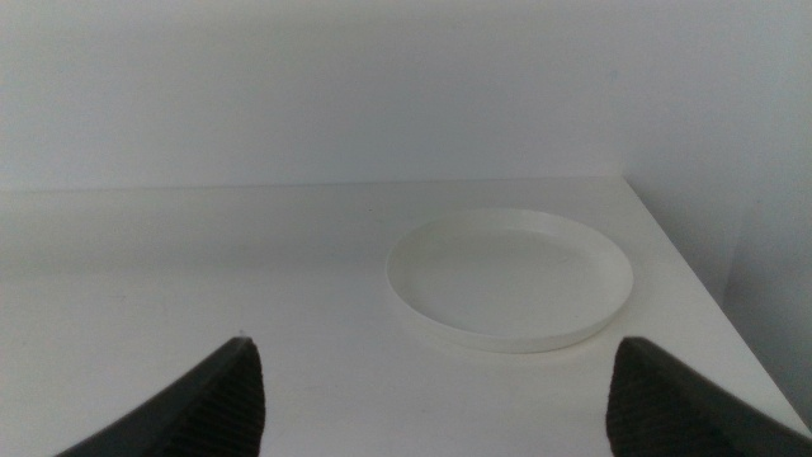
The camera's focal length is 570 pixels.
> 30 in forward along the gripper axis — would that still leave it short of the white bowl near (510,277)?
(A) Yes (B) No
B
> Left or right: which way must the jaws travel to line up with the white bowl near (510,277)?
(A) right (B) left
A
